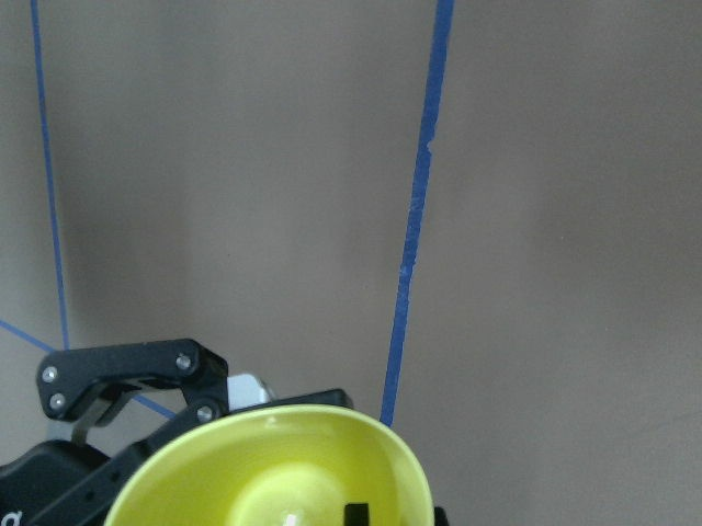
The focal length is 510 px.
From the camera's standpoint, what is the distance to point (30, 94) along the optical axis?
49.3 centimetres

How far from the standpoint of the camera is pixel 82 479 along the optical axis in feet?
0.52

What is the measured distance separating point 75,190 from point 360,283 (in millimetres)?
322

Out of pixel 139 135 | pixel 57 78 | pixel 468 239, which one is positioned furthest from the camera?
pixel 57 78

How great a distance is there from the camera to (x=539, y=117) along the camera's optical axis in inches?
10.60

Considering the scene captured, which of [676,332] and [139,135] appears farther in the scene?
[139,135]

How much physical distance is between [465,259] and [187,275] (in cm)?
25.2

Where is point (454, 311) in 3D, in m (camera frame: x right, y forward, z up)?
(0.066, 0.322, -0.032)

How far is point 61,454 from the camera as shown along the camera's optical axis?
0.17m

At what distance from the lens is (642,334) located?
0.886 feet

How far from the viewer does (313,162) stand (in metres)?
0.35

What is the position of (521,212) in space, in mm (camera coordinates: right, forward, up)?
(96, 286, 28)

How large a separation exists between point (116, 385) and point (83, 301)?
1.344 feet

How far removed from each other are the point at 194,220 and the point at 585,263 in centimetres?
29.8

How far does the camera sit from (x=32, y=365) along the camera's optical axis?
2.068 feet

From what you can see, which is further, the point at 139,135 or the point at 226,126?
the point at 139,135

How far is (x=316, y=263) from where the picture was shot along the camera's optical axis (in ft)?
1.21

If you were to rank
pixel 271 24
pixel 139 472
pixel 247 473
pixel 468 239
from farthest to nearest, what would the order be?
pixel 271 24 > pixel 468 239 > pixel 247 473 > pixel 139 472

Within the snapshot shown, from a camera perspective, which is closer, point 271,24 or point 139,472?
point 139,472

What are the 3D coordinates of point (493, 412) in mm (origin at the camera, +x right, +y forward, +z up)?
(91, 326, -98)

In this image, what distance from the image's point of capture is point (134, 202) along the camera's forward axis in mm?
454

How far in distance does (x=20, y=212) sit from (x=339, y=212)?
0.41 m

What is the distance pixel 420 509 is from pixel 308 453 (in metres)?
0.04
